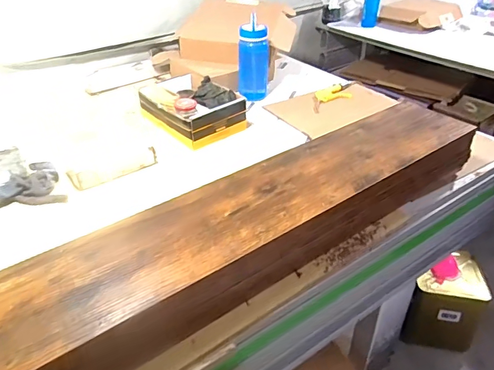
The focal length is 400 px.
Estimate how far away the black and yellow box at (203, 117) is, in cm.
128.5
